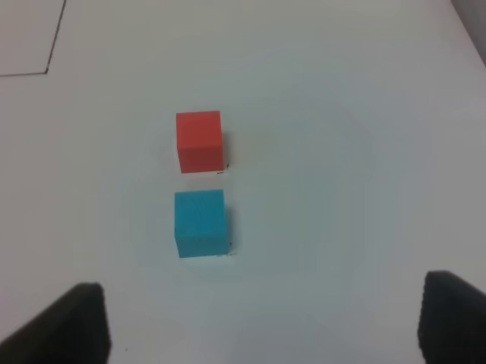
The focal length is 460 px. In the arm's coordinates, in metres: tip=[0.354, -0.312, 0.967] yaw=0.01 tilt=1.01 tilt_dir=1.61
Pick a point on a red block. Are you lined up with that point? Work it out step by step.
Red block: at (199, 140)
Spot straight below the gripper: below the image
Gap right in the image ≈ -0.049 m
Gap up in the image ≈ 0.220 m
Image right, in the arm's axes = (cos(yaw), sin(yaw)) = (cos(0.01), sin(0.01)) = (1.000, 0.010)
Image up, in the arm's axes = (-sin(yaw), cos(yaw)) = (-0.010, 1.000)
Move = gap right × image right + gap up × image up = -0.049 × (1.000, 0.010) + 0.220 × (-0.010, 1.000) = (-0.051, 0.220) m
Goal = tip + move = (0.354, -0.312) + (-0.051, 0.220) = (0.303, -0.092) m
Length of the move = √((-0.051)² + 0.220²) = 0.226 m
Lined up (within 0.02 m)? 0.226 ≥ 0.02, so no
